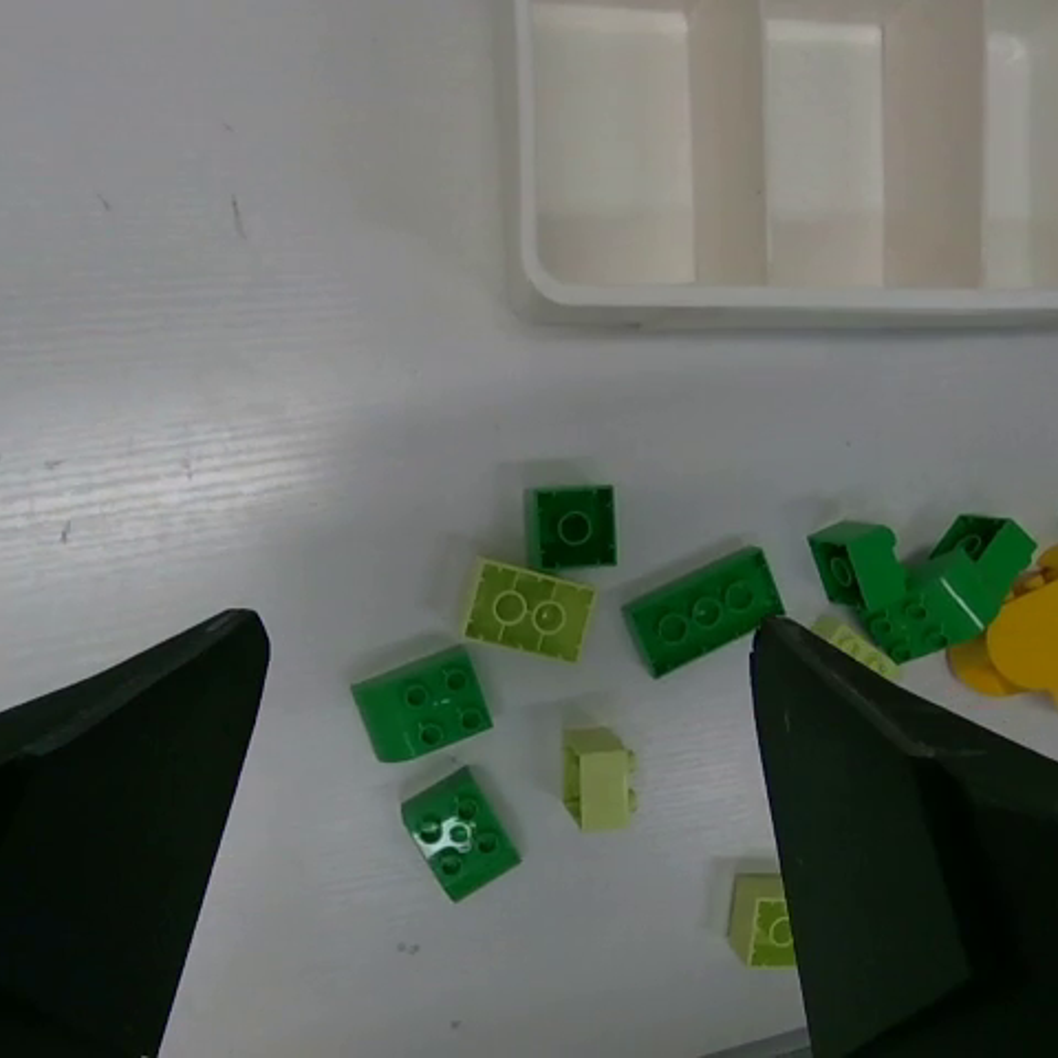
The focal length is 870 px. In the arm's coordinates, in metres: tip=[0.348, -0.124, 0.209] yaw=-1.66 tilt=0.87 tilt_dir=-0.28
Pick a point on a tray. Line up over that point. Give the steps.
Tray: at (816, 298)
Spot straight below the gripper: (408, 563)
Gap right in the picture ≈ 0.119 m
Gap up in the picture ≈ 0.088 m
Picture right, in the arm's axes = (cos(yaw), sin(yaw)) = (cos(-1.66), sin(-1.66)) = (-0.089, -0.996)
Picture up, in the arm's axes = (-sin(yaw), cos(yaw)) = (0.996, -0.089)
Move = gap right · picture right + gap up · picture up = 0.119 · (-0.089, -0.996) + 0.088 · (0.996, -0.089) = (0.077, -0.126) m
Target = tip + move = (0.348, -0.124) + (0.077, -0.126) = (0.425, -0.250) m
Length of the move = √(0.077² + (-0.126)²) = 0.148 m
Lined up before the move (within 0.02 m)? 0.148 ≥ 0.02, so no
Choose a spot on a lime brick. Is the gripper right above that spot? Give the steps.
Lime brick: at (598, 779)
Spot straight below the gripper: (408, 563)
Gap right in the picture ≈ 0.070 m
Gap up in the picture ≈ -0.081 m
Picture right, in the arm's axes = (cos(yaw), sin(yaw)) = (cos(-1.66), sin(-1.66)) = (-0.089, -0.996)
Picture up, in the arm's axes = (-sin(yaw), cos(yaw)) = (0.996, -0.089)
Move = gap right · picture right + gap up · picture up = 0.070 · (-0.089, -0.996) + (-0.081) · (0.996, -0.089) = (-0.087, -0.063) m
Target = tip + move = (0.348, -0.124) + (-0.087, -0.063) = (0.261, -0.187) m
Length of the move = √((-0.087)² + (-0.063)²) = 0.107 m
Lined up (within 0.02 m)? 0.107 ≥ 0.02, so no
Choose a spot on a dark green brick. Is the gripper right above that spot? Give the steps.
Dark green brick: at (459, 829)
Spot straight below the gripper: (408, 563)
Gap right in the picture ≈ 0.018 m
Gap up in the picture ≈ -0.103 m
Picture right, in the arm's axes = (cos(yaw), sin(yaw)) = (cos(-1.66), sin(-1.66)) = (-0.089, -0.996)
Picture up, in the arm's axes = (-sin(yaw), cos(yaw)) = (0.996, -0.089)
Move = gap right · picture right + gap up · picture up = 0.018 · (-0.089, -0.996) + (-0.103) · (0.996, -0.089) = (-0.104, -0.009) m
Target = tip + move = (0.348, -0.124) + (-0.104, -0.009) = (0.244, -0.133) m
Length of the move = √((-0.104)² + (-0.009)²) = 0.104 m
Lined up (within 0.02 m)? 0.104 ≥ 0.02, so no
